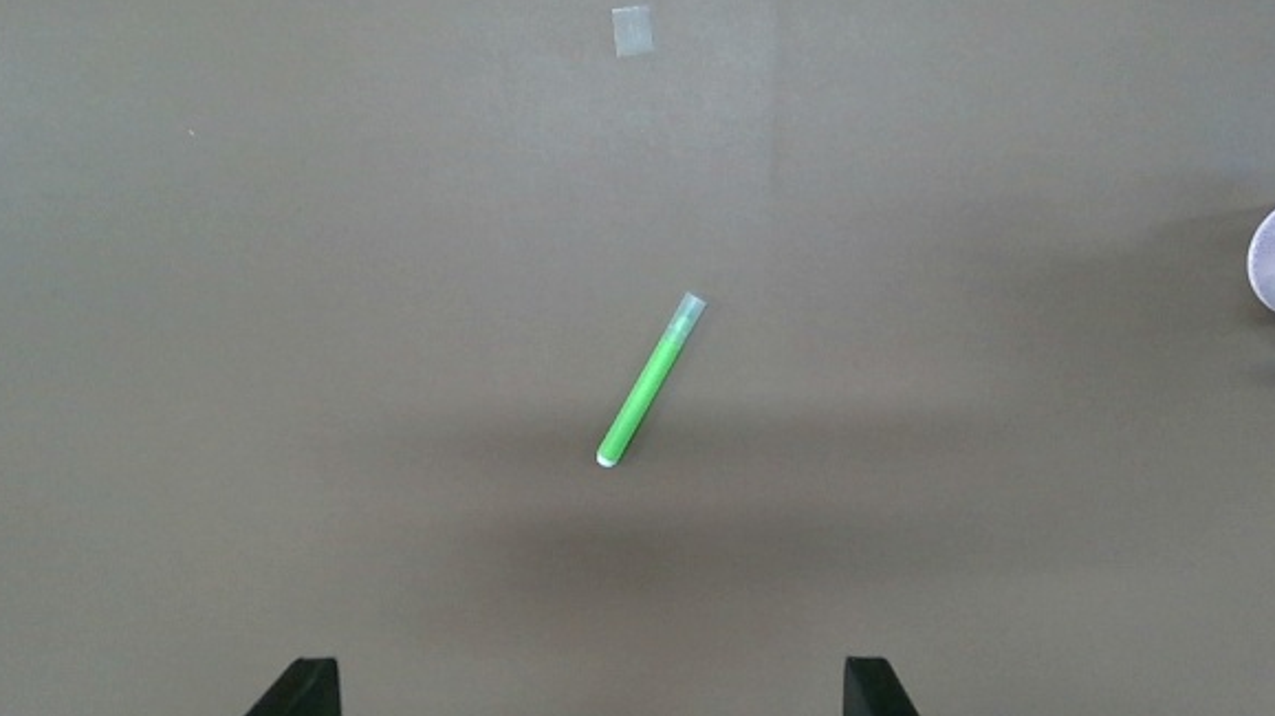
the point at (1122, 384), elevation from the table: 0 mm
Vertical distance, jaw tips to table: 425 mm
